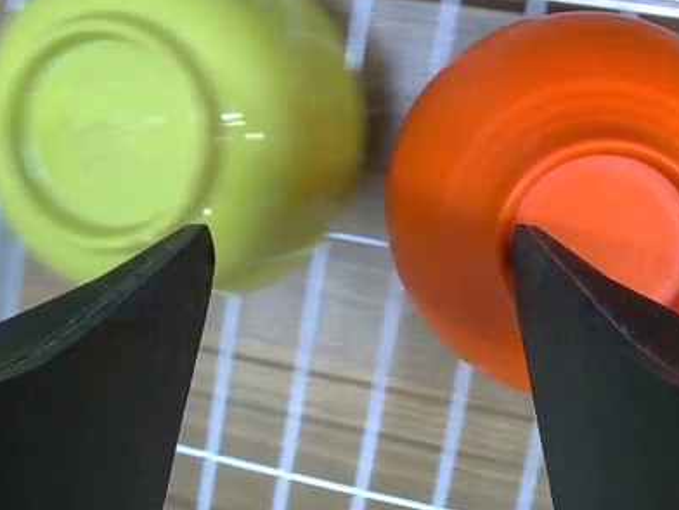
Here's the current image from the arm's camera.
How far does the lime bowl near (160,108) lie from the point of view of this shot? Answer in a sentence. Relative to the camera, the lime bowl near (160,108) sits at a depth of 16.6cm.
fingertips to the red bowl near (593,177), forward component along the gripper's axis only? Answer in a sentence. In the pointing direction, the distance still to close between the jaws and the red bowl near (593,177) is 0.7cm.
how much left or right till im lined up with the red bowl near (593,177)
Answer in a sentence. The lateral offset of the red bowl near (593,177) from the gripper fingertips is 4.9cm right.
Need the left-right offset of the lime bowl near (160,108) wrt the fingertips. Answer in a sentence. Lining my fingers up with the lime bowl near (160,108) takes a sideways move of 5.0cm left.
